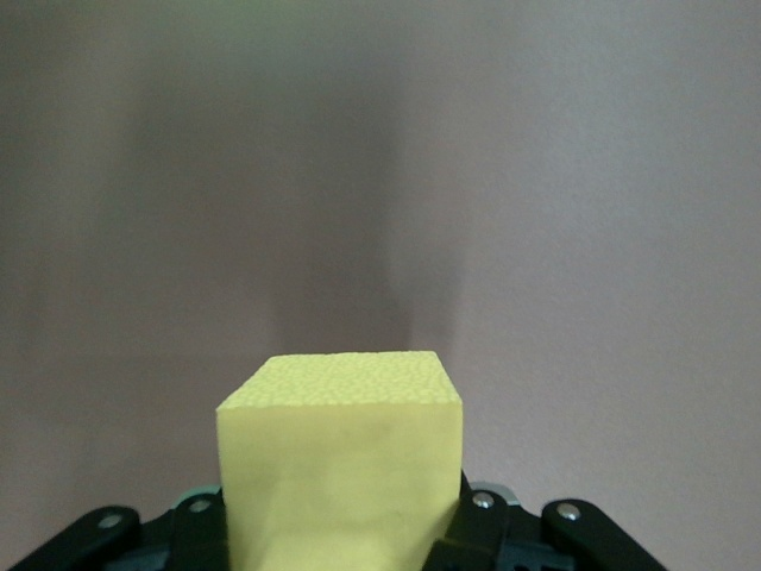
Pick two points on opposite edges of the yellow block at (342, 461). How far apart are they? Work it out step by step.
True span ≈ 5.7 cm
Opposite edges: (220, 461), (460, 461)
Apparent span = 460 − 220 = 240 px
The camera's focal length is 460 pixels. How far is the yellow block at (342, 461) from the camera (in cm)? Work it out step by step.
Distance = focal length × true span / apparent span = 460 × 5.7 / 240 = 10.9 cm
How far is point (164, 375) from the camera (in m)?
0.23
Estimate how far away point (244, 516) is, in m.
0.11
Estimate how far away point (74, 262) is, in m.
0.24
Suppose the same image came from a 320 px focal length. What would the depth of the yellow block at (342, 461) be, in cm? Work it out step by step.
Distance = focal length × true span / apparent span = 320 × 5.7 / 240 = 7.6 cm
